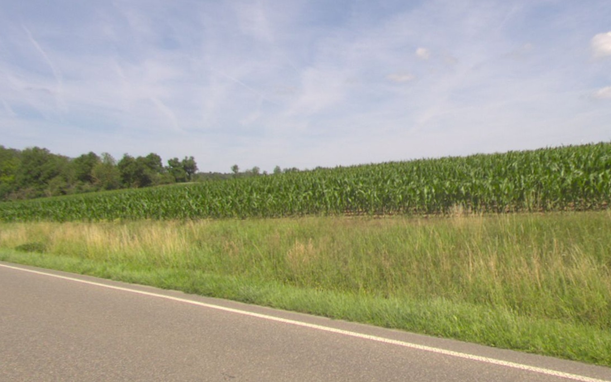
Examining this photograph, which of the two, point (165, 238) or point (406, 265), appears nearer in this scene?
point (406, 265)

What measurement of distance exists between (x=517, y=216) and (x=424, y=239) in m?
2.03

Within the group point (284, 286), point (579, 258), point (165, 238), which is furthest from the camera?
point (165, 238)

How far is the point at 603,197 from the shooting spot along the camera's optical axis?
36.8 feet

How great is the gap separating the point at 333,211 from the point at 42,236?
16.2 m

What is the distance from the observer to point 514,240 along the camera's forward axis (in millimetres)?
9618

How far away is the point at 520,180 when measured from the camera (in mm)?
12392

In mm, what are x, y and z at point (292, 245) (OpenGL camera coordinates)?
(-286, -1257, -13493)

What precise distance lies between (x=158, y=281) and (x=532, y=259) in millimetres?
7222

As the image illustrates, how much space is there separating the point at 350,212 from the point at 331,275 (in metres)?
5.57

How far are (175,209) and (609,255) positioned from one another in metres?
16.6

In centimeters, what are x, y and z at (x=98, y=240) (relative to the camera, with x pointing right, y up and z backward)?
(-662, -158, -1916)

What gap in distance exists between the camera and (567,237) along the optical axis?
908cm

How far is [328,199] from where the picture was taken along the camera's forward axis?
626 inches

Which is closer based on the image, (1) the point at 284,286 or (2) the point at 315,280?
(2) the point at 315,280

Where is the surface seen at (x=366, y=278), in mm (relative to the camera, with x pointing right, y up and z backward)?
(1072, -1479, -9562)

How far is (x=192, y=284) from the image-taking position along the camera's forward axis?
10.6 meters

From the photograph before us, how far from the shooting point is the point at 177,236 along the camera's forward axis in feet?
49.8

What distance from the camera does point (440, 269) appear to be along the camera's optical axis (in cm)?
976

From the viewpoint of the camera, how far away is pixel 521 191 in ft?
38.1

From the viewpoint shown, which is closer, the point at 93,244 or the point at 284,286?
the point at 284,286

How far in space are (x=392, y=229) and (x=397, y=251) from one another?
105cm

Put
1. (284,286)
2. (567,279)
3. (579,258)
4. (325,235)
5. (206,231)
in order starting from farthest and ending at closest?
(206,231) → (325,235) → (284,286) → (579,258) → (567,279)
